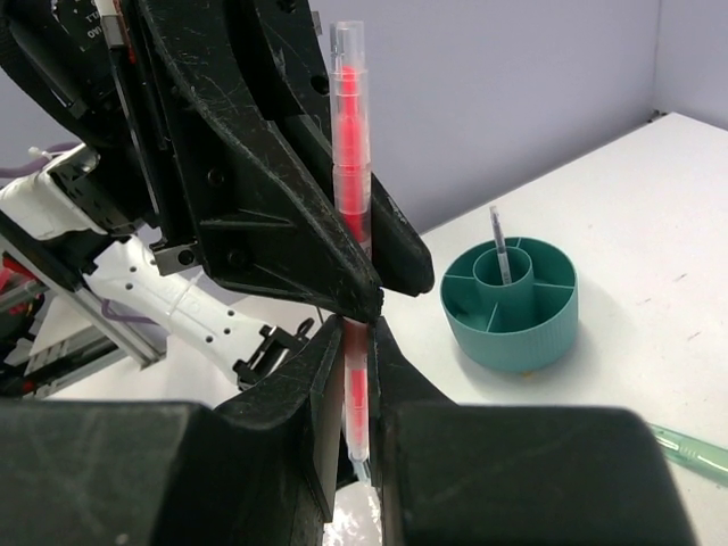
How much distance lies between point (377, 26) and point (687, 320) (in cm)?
53.5

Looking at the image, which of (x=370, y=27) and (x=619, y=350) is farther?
(x=370, y=27)

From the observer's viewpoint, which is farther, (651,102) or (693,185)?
(651,102)

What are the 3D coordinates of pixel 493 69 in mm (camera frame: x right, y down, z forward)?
(186, -312, 693)

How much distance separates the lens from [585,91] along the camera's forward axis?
0.762 m

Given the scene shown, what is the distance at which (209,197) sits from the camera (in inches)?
6.06

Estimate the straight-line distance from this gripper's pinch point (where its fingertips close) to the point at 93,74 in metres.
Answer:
0.166

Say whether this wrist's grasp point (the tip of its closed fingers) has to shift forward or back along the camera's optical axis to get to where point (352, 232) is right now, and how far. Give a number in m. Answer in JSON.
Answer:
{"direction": "back", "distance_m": 0.025}

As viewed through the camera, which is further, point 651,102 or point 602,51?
point 651,102

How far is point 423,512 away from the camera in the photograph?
1.18 inches

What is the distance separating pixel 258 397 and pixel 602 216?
0.678 m

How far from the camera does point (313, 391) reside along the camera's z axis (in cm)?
8.6

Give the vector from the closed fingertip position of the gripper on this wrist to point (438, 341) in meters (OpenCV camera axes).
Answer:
(0.091, 0.076, 0.441)

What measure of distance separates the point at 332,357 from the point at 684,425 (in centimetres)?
45.2

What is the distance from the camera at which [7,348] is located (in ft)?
4.533

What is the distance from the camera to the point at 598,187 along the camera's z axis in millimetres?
697

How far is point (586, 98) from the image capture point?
0.770 metres

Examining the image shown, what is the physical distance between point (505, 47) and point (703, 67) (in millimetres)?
311

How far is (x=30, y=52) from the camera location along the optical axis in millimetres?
185

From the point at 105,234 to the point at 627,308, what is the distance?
59.4 cm

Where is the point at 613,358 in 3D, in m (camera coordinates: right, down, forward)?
(0.265, 0.099, 0.490)

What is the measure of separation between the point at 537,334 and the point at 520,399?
9.1 centimetres

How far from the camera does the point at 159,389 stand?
2.305 ft

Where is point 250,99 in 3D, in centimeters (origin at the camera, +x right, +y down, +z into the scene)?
(-3.8, -5.2, 13.6)

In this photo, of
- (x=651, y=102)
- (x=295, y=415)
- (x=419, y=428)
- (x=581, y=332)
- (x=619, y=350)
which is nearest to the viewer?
(x=419, y=428)

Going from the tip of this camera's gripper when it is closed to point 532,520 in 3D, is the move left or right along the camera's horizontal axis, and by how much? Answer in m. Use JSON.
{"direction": "right", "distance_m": 0.016}

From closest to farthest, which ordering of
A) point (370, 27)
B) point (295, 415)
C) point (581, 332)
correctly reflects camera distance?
point (295, 415)
point (581, 332)
point (370, 27)
